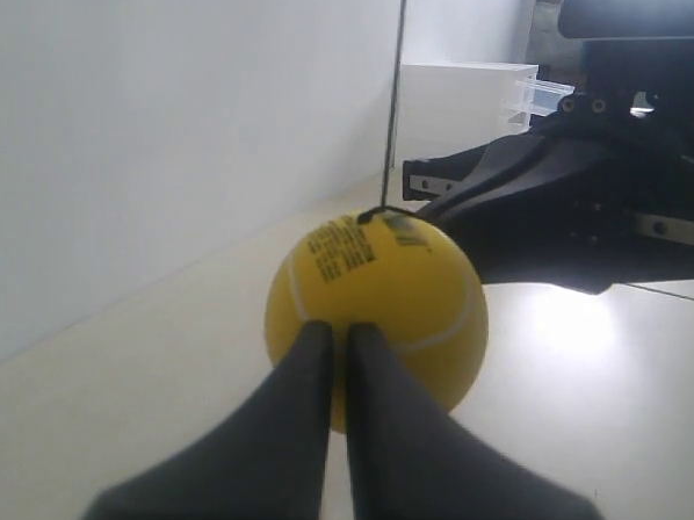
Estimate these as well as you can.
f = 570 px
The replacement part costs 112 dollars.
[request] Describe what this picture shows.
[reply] A yellow ball with dark printing hangs from a thin cord in front of a black robotic device, with a pale floor and wall behind it.
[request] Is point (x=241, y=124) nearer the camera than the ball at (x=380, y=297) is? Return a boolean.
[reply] False
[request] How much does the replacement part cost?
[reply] The replacement part costs 112 dollars.
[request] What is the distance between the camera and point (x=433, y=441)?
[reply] 7.3 centimeters
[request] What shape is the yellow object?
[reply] It is round, like a sphere.
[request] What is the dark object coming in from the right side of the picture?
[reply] It is a black robotic gripper or arm.
